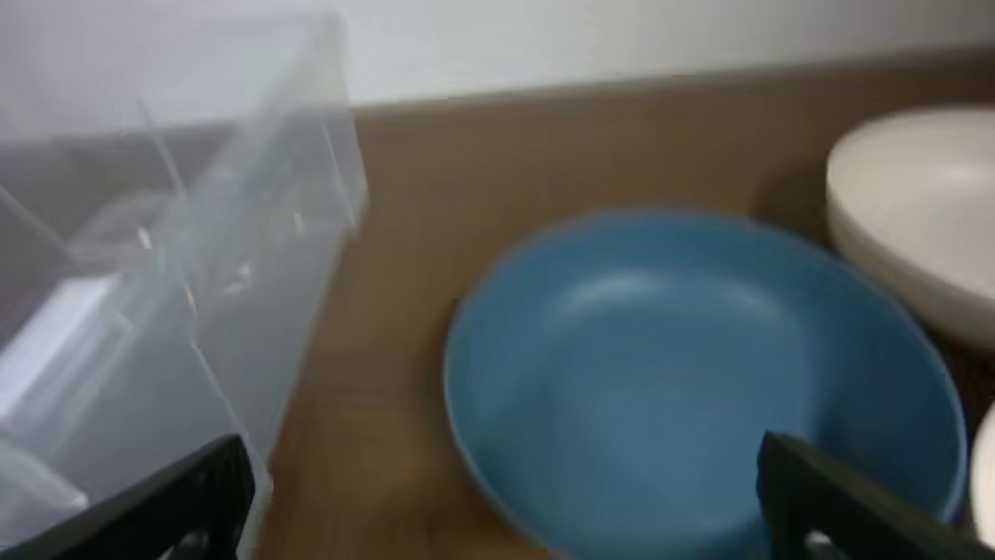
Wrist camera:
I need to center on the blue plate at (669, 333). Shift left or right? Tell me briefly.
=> The blue plate at (669, 333)? right.
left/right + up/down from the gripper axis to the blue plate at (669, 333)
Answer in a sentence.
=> It's 0.098 m to the right and 0.075 m down in the gripper's frame.
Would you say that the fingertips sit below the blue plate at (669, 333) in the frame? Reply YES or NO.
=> YES.
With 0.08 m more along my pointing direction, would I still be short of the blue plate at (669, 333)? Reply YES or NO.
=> YES.
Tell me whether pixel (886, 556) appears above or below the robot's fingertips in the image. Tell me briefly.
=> Pixel (886, 556) appears below the robot's fingertips in the image.
